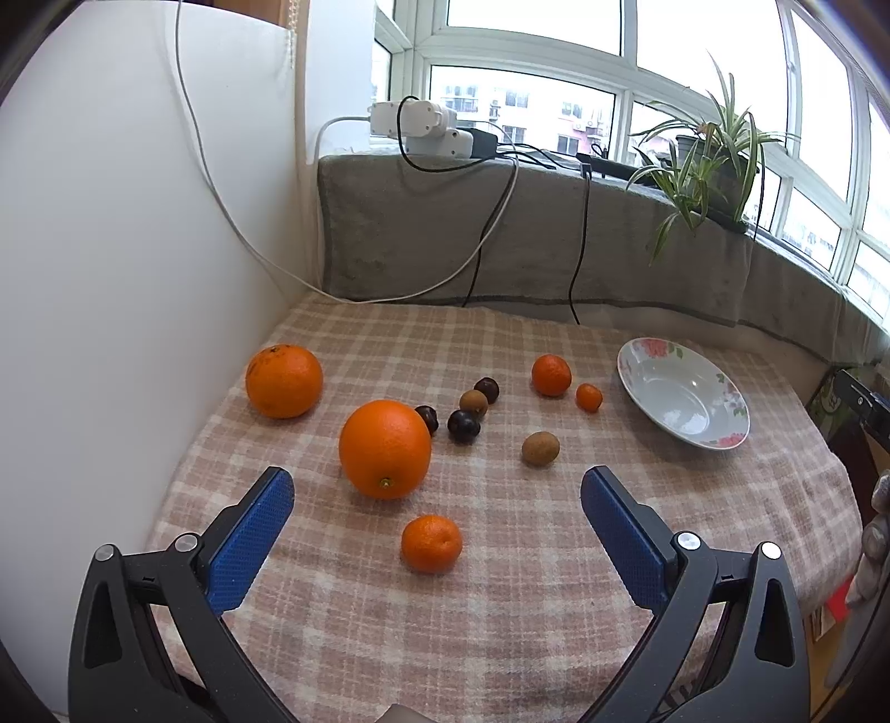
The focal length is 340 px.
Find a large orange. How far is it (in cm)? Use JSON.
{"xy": [384, 440], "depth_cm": 20.3}
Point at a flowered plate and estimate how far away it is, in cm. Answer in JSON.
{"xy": [672, 382], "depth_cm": 34.1}
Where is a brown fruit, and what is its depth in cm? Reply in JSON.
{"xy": [542, 445], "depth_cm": 25.2}
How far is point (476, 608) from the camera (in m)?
0.17
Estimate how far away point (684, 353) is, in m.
0.35
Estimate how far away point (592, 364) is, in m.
0.37
